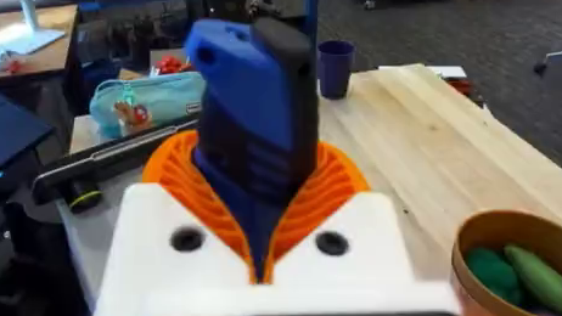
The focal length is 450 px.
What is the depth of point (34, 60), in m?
1.204
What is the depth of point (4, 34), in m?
1.388
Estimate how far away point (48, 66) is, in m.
1.168
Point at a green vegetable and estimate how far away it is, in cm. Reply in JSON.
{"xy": [526, 277], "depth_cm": 45.0}
